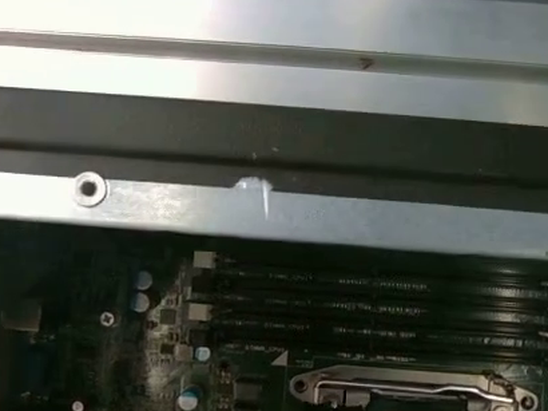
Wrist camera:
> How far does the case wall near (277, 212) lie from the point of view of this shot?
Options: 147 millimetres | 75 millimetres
75 millimetres
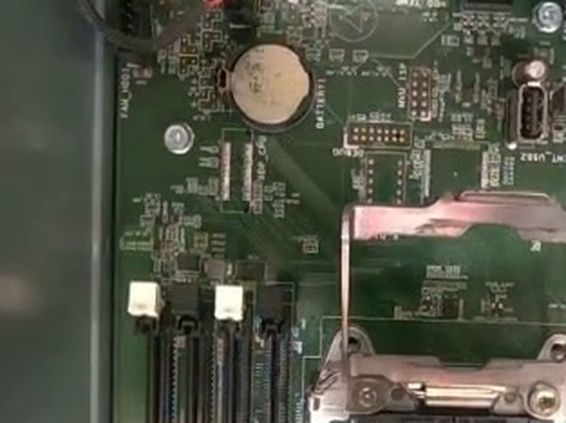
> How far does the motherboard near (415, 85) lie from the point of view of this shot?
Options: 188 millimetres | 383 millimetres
188 millimetres
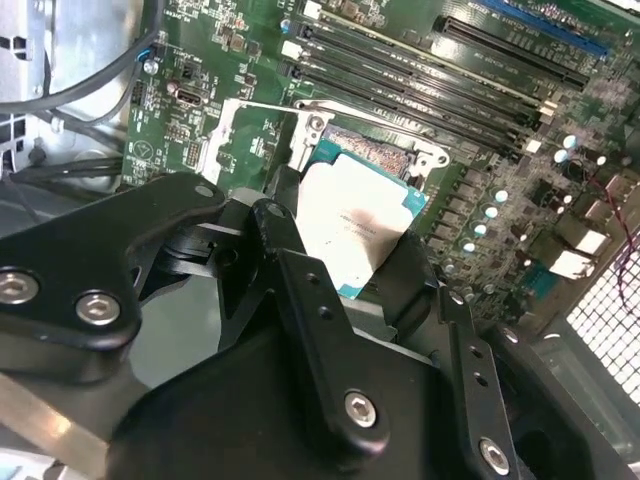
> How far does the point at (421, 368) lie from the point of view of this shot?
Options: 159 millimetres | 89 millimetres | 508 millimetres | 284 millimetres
89 millimetres
